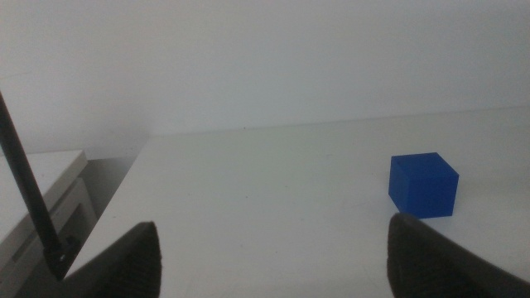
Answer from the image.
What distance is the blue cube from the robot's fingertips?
11.6 in.
